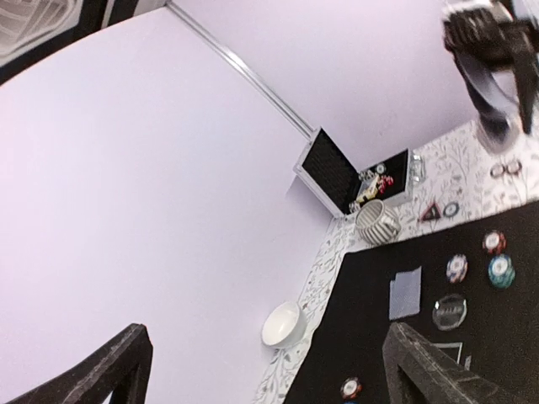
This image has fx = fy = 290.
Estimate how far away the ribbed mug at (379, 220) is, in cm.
64.9
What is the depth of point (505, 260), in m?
0.32
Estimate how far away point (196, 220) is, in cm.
66.1
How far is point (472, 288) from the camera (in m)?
0.37
